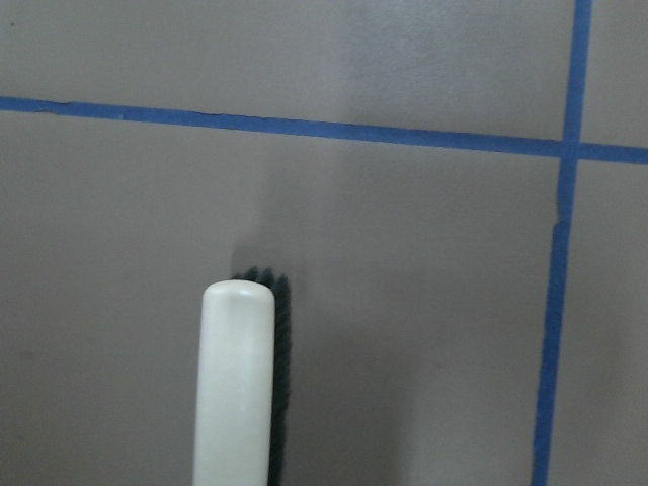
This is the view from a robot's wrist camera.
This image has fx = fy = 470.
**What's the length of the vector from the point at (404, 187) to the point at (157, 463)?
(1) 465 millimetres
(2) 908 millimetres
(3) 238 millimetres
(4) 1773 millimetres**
(3)

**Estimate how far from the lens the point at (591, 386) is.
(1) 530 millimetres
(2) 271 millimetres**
(2)

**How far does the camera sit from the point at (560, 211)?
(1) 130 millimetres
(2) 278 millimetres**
(2)

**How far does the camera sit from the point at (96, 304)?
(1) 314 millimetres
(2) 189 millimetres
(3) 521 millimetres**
(1)

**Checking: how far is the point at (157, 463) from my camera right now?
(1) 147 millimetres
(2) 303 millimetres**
(2)

